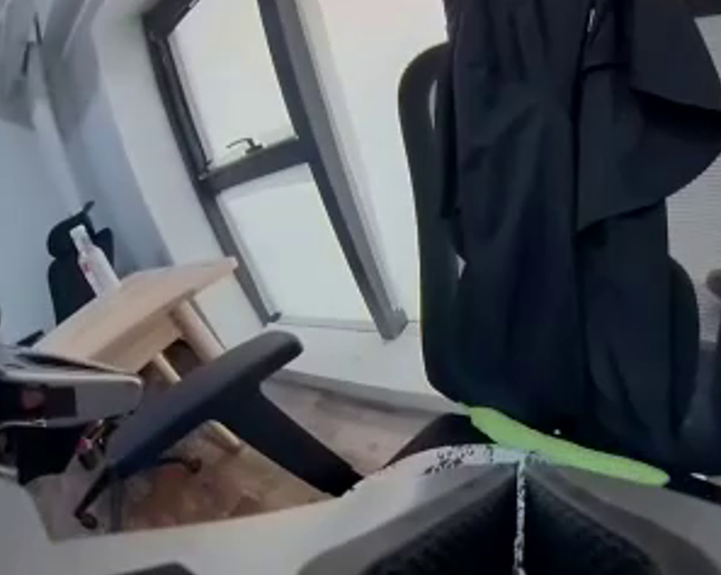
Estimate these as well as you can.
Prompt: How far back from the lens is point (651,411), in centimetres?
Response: 27 centimetres

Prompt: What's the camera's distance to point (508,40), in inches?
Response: 14 inches

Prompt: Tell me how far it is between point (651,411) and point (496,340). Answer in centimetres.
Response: 20 centimetres

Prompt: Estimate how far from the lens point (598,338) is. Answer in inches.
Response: 12 inches

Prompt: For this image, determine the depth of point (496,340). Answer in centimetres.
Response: 42 centimetres

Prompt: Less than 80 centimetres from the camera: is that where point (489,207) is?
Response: Yep

